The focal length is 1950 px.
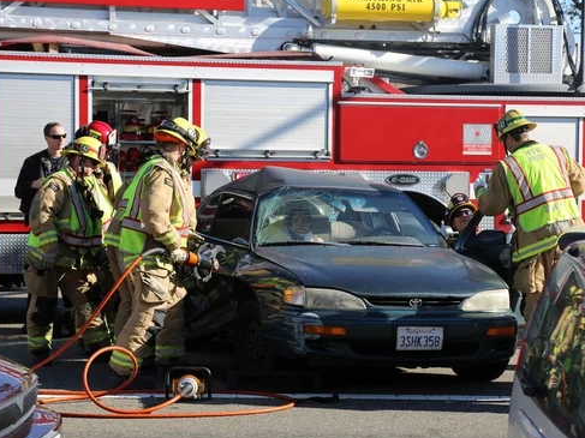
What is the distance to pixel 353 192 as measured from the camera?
14.3m

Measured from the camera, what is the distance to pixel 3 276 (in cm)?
1773

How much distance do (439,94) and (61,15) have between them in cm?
397

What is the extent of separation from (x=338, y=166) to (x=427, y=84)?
3.04 metres

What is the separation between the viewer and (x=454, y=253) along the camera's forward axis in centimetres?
1357

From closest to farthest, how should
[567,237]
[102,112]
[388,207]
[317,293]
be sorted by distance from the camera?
[567,237] → [317,293] → [388,207] → [102,112]

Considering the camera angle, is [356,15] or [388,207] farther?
[356,15]

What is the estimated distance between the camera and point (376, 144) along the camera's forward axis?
63.3 feet

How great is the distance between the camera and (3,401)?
708 centimetres

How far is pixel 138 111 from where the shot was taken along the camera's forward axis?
19.1m

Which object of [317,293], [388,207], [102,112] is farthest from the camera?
[102,112]

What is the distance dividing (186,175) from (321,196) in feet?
3.27

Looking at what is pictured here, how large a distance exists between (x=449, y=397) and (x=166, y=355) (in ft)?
6.61

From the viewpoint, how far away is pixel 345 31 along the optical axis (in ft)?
69.7

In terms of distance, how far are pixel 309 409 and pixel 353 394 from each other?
905 mm

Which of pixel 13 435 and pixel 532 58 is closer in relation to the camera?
pixel 13 435

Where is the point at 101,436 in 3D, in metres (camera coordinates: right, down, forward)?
(-1.03, 1.18, 10.58)

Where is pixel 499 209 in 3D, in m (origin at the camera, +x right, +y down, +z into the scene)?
(1.43, -0.07, 13.52)

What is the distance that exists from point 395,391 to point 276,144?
667 centimetres

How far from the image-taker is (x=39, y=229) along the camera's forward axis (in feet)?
46.4

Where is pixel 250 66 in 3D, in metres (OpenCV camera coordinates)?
(-0.41, -1.48, 18.89)

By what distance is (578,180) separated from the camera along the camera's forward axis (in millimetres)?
13761

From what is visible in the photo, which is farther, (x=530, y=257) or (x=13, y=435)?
(x=530, y=257)
